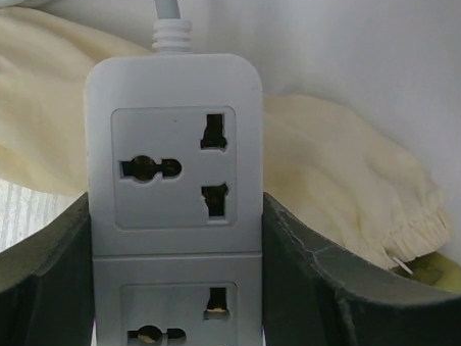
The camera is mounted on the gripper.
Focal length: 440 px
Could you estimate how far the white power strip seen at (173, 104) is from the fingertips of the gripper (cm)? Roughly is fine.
4
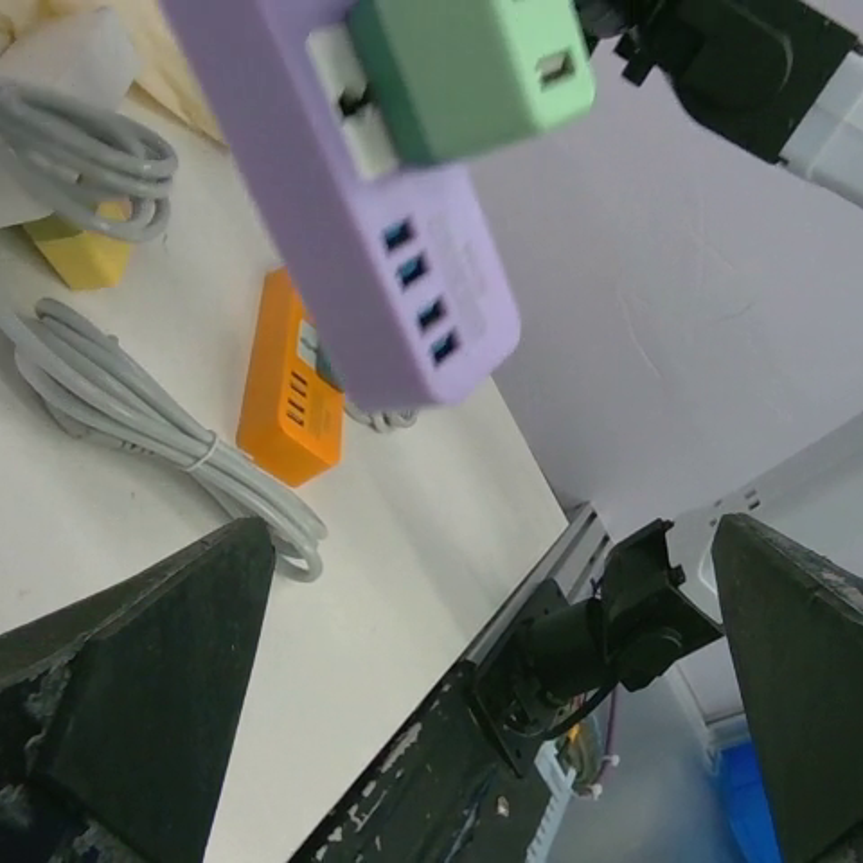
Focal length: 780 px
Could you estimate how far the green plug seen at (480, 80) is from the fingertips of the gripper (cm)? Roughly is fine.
9
